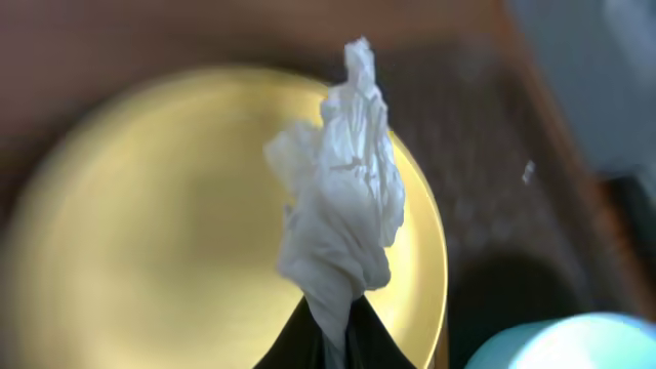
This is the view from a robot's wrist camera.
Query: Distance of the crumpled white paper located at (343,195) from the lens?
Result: Measured from the camera, the crumpled white paper located at (343,195) is 0.09 m away.
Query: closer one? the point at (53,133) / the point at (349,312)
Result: Of the point at (53,133) and the point at (349,312), the shallower in depth is the point at (349,312).
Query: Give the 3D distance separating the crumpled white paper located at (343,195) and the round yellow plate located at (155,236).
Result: Going straight from the crumpled white paper located at (343,195) to the round yellow plate located at (155,236) covers 0.12 m.
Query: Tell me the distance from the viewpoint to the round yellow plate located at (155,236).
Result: From the lens, the round yellow plate located at (155,236) is about 0.17 m away.
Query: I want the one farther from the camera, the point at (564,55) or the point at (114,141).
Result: Of the pair the point at (564,55) and the point at (114,141), the one farther out is the point at (564,55).
